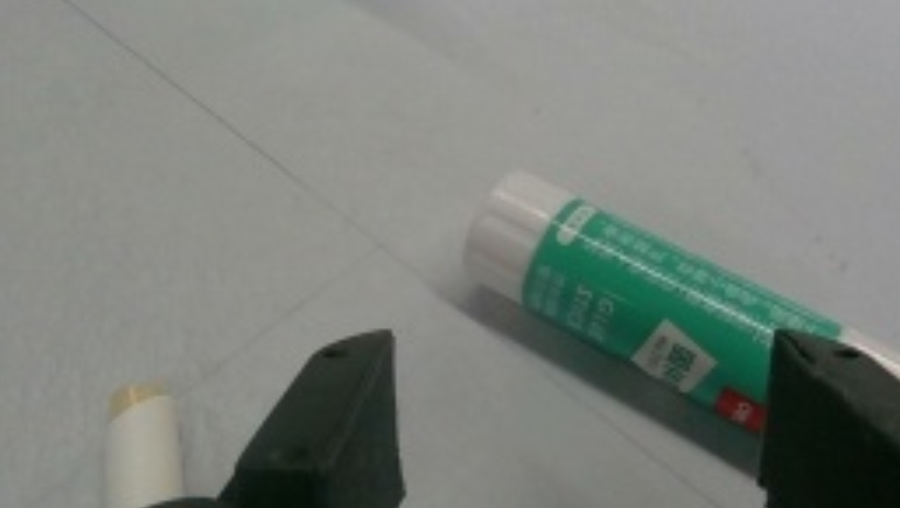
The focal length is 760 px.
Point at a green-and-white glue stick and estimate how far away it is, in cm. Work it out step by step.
Position in the image: (649, 324)
Edge pixels: (686, 394), (743, 277)
Size in the image = √((743 − 686)² + (394 − 277)²) = 130 px
Physical size ≈ 2.4 cm
Distance = focal length × physical size / size in the image = 760 × 2.4 / 130 = 14.0 cm
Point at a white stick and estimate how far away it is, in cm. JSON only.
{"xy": [145, 453], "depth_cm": 13.2}
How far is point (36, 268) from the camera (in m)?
0.168
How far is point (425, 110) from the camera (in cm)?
20.2
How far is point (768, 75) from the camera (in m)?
0.216
